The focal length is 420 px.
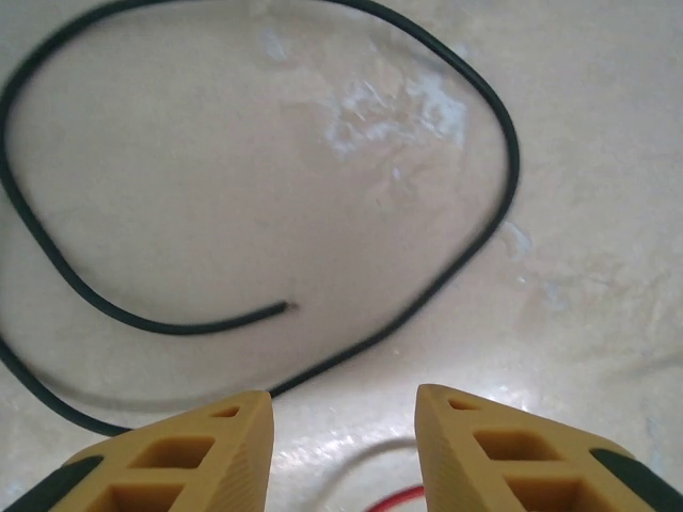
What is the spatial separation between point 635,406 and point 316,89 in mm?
141

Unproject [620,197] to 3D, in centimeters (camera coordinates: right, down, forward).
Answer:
(8.7, -1.7, 12.7)

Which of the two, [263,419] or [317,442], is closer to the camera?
[263,419]

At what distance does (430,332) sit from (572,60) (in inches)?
3.62

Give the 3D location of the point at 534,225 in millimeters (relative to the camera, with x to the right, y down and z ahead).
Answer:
(60, -8, 126)

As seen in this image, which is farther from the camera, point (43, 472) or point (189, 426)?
point (43, 472)

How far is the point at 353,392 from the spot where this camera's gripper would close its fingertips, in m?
0.03

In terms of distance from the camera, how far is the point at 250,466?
75mm

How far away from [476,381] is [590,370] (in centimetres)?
3.7

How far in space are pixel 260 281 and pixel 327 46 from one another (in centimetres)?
7.1

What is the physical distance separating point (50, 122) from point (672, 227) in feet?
0.62

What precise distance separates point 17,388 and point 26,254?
4.0 cm

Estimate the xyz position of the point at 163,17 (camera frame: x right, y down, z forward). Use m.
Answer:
(-0.049, -0.067, 0.116)

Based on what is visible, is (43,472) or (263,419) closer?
(263,419)

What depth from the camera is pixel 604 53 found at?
123 millimetres

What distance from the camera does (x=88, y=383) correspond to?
0.401 ft

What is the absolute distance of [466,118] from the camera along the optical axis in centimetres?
12.3

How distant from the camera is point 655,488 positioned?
0.178 feet

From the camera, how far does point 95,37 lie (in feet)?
0.38

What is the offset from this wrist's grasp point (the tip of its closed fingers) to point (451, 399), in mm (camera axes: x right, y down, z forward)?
(22, -5, -11)

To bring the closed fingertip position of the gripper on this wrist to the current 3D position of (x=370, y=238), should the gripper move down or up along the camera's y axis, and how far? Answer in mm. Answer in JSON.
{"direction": "up", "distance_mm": 39}

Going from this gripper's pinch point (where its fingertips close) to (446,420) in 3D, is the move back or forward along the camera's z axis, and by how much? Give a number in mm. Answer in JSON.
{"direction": "back", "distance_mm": 20}

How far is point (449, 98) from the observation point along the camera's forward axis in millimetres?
122

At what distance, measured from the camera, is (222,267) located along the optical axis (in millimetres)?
122

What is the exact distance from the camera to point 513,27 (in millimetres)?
122
